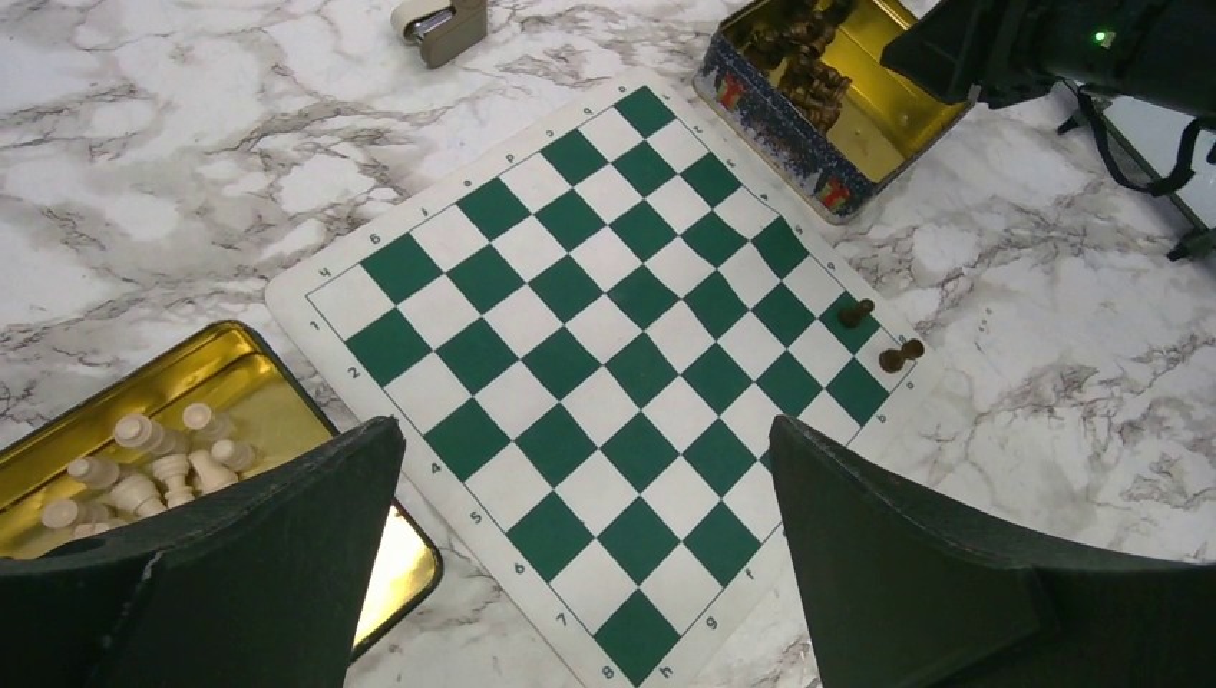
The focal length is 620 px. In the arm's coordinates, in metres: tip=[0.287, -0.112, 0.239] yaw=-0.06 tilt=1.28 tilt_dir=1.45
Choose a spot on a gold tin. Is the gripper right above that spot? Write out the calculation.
Gold tin: at (221, 369)
Spot straight below the gripper: (516, 536)
Error right in the image ~ -0.166 m
Error up in the image ~ 0.082 m
Image right, in the arm's axes = (cos(yaw), sin(yaw)) = (cos(-0.06), sin(-0.06)) = (0.998, -0.060)
Image up, in the arm's axes = (-sin(yaw), cos(yaw)) = (0.060, 0.998)
Move = error right * image right + error up * image up = -0.166 * (0.998, -0.060) + 0.082 * (0.060, 0.998) = (-0.161, 0.092) m
Target = tip + move = (0.287, -0.112) + (-0.161, 0.092) = (0.126, -0.020) m
Length of the move = sqrt((-0.161)**2 + 0.092**2) = 0.185 m
Lined up (within 0.02 m)? 0.185 >= 0.02, so no
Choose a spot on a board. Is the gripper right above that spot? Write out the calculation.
Board: at (575, 311)
Spot straight below the gripper: (516, 536)
Error right in the image ~ 0.030 m
Error up in the image ~ 0.141 m
Image right, in the arm's axes = (cos(yaw), sin(yaw)) = (cos(-0.06), sin(-0.06)) = (0.998, -0.060)
Image up, in the arm's axes = (-sin(yaw), cos(yaw)) = (0.060, 0.998)
Move = error right * image right + error up * image up = 0.030 * (0.998, -0.060) + 0.141 * (0.060, 0.998) = (0.038, 0.139) m
Target = tip + move = (0.287, -0.112) + (0.038, 0.139) = (0.325, 0.027) m
Length of the move = sqrt(0.038**2 + 0.139**2) = 0.144 m
Lined up (within 0.02 m)? 0.144 >= 0.02, so no
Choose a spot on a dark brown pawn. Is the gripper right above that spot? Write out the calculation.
Dark brown pawn: at (909, 351)
Spot straight below the gripper: (516, 536)
Error right in the image ~ 0.256 m
Error up in the image ~ 0.123 m
Image right, in the arm's axes = (cos(yaw), sin(yaw)) = (cos(-0.06), sin(-0.06)) = (0.998, -0.060)
Image up, in the arm's axes = (-sin(yaw), cos(yaw)) = (0.060, 0.998)
Move = error right * image right + error up * image up = 0.256 * (0.998, -0.060) + 0.123 * (0.060, 0.998) = (0.263, 0.107) m
Target = tip + move = (0.287, -0.112) + (0.263, 0.107) = (0.550, -0.005) m
Length of the move = sqrt(0.263**2 + 0.107**2) = 0.284 m
Lined up (within 0.02 m)? 0.284 >= 0.02, so no
